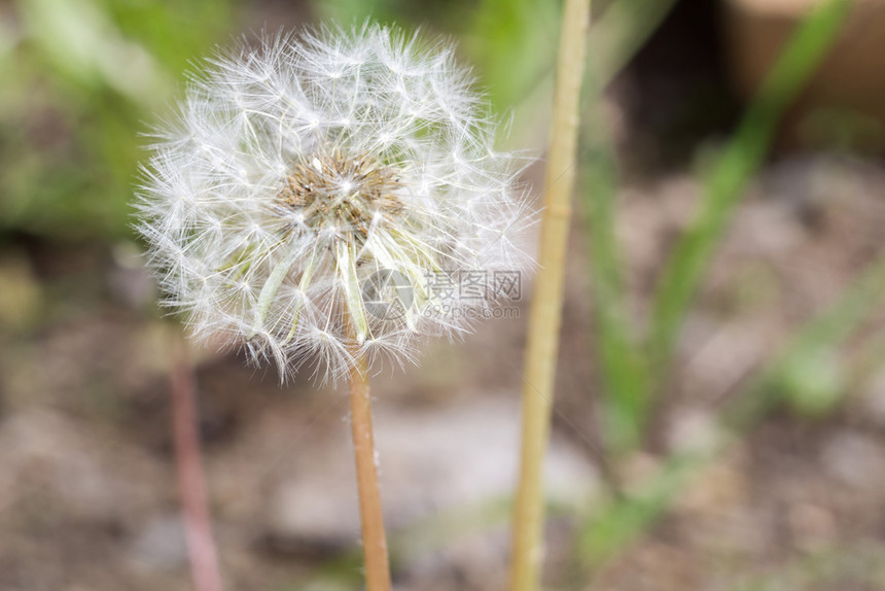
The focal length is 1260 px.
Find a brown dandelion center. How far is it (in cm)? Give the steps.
Location: (342, 193)
Opposite edges: (285, 185), (401, 202)
Apparent size = √((401 - 285)² + (202 - 185)²) = 117 px
Actual size ≈ 1.3 cm
Distance = focal length × actual size / apparent size = 1260 × 1.3 / 117 = 14.0 cm
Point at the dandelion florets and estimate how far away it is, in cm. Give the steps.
Location: (330, 198)
Opposite edges: (139, 226), (519, 170)
Apparent size = √((519 - 139)² + (226 - 170)²) = 384 px
Actual size ≈ 4.5 cm
Distance = focal length × actual size / apparent size = 1260 × 4.5 / 384 = 14.8 cm
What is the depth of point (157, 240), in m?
0.142
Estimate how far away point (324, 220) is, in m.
0.139
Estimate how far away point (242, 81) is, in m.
0.159
